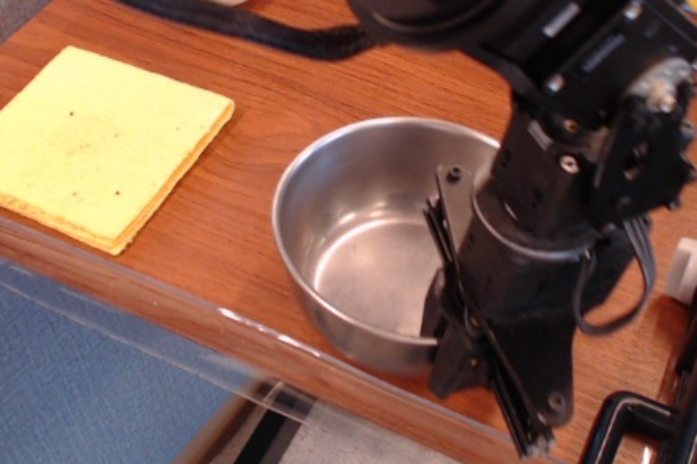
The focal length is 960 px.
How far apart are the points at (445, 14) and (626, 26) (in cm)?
5.2
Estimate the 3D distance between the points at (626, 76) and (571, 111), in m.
0.014
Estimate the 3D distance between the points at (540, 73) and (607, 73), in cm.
1.5
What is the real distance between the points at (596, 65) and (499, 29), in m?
0.045
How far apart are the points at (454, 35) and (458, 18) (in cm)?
0.3
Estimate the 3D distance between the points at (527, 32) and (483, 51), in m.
0.010
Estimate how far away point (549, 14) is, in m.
0.195
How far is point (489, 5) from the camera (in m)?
0.166
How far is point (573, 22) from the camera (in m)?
0.201
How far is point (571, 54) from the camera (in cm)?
20.4
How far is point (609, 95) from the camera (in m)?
0.217
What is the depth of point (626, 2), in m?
0.200
